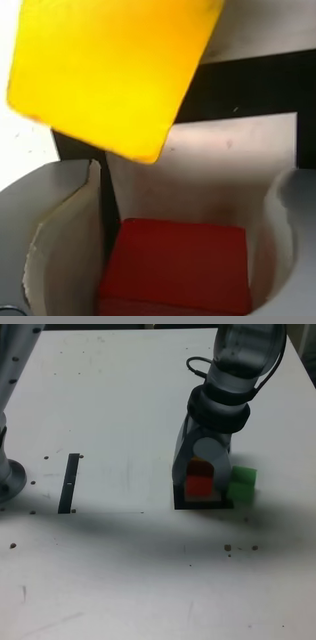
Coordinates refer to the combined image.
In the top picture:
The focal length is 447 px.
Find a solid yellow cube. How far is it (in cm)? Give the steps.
Position in the image: (109, 46)
Edges: (19, 12), (195, 70)
Span in the image = √((195 - 19)² + (70 - 12)²) = 185 px
True span ≈ 4.0 cm
Depth = focal length · true span / span in the image = 447 · 4.0 / 185 = 9.7 cm
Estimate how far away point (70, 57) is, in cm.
9.8
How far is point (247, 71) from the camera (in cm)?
12.9
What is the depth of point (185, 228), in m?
0.151
